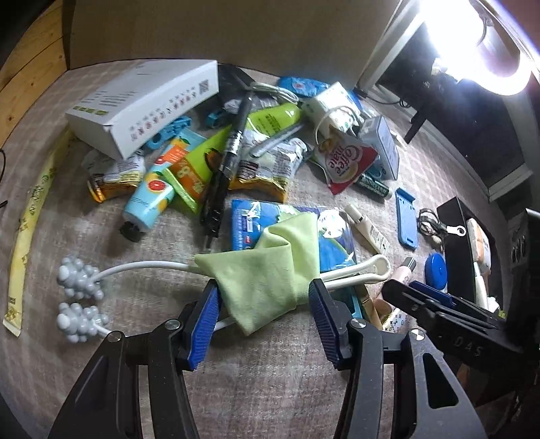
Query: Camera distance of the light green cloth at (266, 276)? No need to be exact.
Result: I'd say 118 mm.
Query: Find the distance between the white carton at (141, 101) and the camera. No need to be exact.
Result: That's 102 mm.
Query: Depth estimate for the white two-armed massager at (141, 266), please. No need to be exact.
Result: Roughly 110 mm from the viewpoint.
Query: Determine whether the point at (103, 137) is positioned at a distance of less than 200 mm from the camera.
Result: Yes
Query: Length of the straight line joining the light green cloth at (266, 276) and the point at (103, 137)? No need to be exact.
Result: Looks like 146 mm.
